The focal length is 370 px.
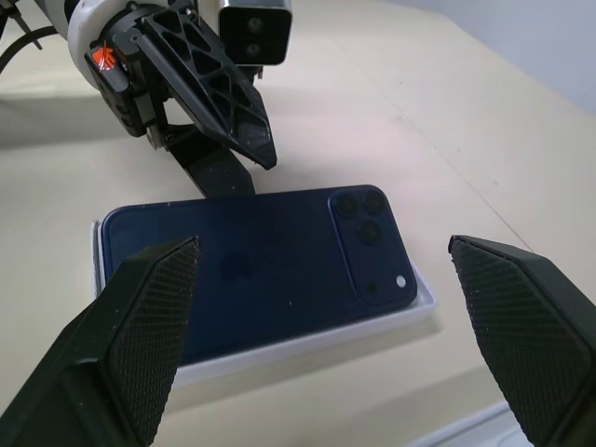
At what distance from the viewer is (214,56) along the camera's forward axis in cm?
14.5

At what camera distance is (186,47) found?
144 mm

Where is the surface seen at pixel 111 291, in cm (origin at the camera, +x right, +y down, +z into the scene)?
(-3.4, 1.3, 6.9)

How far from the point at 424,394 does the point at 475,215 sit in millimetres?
177

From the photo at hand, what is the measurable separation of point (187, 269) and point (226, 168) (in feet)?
0.46

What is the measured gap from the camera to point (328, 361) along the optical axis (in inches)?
7.47

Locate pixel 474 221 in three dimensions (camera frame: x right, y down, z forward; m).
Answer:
(0.150, -0.002, 0.303)

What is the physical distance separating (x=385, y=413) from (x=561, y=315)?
140mm

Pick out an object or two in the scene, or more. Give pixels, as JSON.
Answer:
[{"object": "phone", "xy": [262, 260]}]

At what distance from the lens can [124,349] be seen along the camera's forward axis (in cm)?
6.1

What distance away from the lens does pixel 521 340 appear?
2.80 inches

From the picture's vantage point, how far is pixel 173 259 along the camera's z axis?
7.9 cm

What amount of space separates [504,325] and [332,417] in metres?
0.12

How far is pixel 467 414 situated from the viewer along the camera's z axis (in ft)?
0.60

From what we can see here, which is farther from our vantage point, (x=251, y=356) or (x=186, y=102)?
(x=251, y=356)

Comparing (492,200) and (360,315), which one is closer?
(360,315)

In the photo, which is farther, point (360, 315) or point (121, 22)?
point (360, 315)

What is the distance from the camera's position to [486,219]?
30.8 cm
